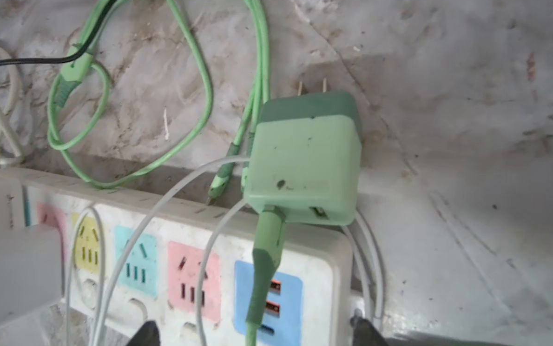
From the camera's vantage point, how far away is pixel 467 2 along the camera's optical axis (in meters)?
0.12

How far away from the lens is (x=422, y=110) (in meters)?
0.13

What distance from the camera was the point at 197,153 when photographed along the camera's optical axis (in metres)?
0.18

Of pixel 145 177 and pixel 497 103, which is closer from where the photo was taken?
pixel 497 103

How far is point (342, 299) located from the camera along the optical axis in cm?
13.4

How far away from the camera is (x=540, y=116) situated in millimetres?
118

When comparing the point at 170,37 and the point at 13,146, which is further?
the point at 13,146

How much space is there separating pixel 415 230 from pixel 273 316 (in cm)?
7.1

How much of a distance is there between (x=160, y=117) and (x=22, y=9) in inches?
6.84

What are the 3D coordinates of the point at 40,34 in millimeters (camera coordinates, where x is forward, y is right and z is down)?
(235, -190, -104)

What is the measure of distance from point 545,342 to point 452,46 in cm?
11.1

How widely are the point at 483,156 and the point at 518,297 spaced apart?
0.05 meters

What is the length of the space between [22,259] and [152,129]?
108 millimetres

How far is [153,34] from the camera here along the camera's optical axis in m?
0.19

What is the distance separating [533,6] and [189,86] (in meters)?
0.16

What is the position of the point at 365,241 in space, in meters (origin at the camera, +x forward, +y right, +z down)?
(0.151, 0.041, 0.030)

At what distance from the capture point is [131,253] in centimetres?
17.6

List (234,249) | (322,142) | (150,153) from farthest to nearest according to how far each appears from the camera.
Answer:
(150,153)
(234,249)
(322,142)

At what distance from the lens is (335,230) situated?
150 millimetres

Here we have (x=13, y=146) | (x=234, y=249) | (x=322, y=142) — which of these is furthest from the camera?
(x=13, y=146)

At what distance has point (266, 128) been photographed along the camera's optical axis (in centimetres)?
12.7

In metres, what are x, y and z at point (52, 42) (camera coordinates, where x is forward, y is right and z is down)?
(0.229, -0.176, -0.096)

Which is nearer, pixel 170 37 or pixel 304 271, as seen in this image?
pixel 304 271
